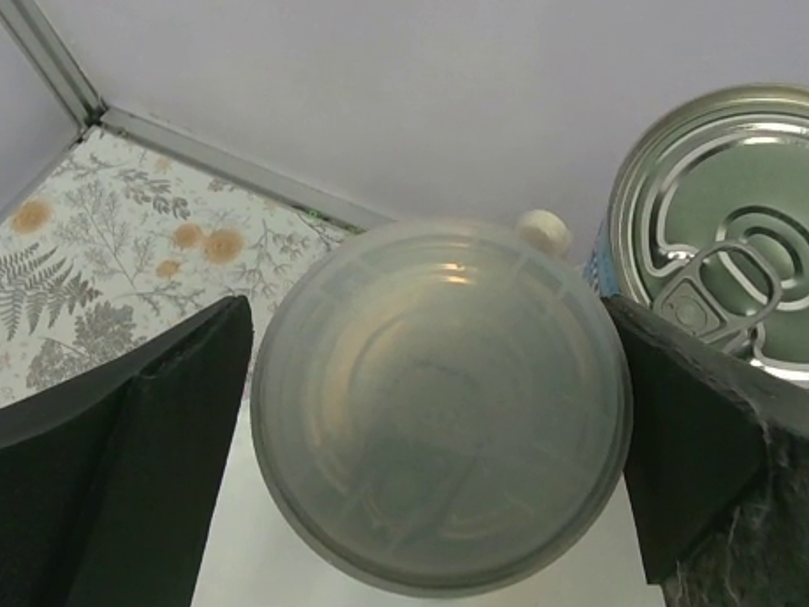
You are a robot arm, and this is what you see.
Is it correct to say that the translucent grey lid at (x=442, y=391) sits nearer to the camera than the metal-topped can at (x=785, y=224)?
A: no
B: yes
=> B
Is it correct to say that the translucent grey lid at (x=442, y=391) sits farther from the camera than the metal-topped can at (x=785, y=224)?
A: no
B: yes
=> A
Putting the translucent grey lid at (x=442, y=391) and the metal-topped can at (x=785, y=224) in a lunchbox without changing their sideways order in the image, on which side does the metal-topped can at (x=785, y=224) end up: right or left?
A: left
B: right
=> B
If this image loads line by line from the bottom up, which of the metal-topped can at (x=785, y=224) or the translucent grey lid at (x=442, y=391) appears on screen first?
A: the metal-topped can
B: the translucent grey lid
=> B
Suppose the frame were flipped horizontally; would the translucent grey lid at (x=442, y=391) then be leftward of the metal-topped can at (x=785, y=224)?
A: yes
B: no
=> B
